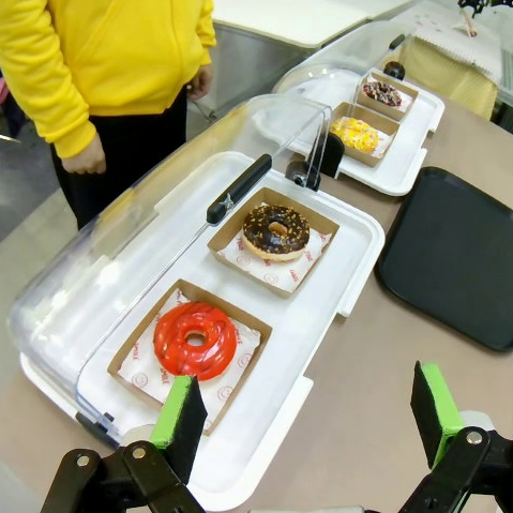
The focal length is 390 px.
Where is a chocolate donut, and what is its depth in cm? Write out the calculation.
Position in the image: (275, 231)
Opposite edges: (243, 231), (308, 235)
Apparent size = sqrt((308 - 243)^2 + (235 - 231)^2) = 65 px
Real size ≈ 8.9 cm
Distance = focal length * real size / apparent size = 390 * 8.9 / 65 = 53.4 cm
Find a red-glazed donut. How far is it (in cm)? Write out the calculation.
Position in the image: (205, 360)
Opposite edges: (156, 330), (235, 349)
Apparent size = sqrt((235 - 156)^2 + (349 - 330)^2) = 81 px
Real size ≈ 8.9 cm
Distance = focal length * real size / apparent size = 390 * 8.9 / 81 = 42.9 cm
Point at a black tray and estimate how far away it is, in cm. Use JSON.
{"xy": [454, 258], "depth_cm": 59.0}
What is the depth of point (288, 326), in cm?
47.2
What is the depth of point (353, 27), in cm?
121.3
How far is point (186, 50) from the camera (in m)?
0.667
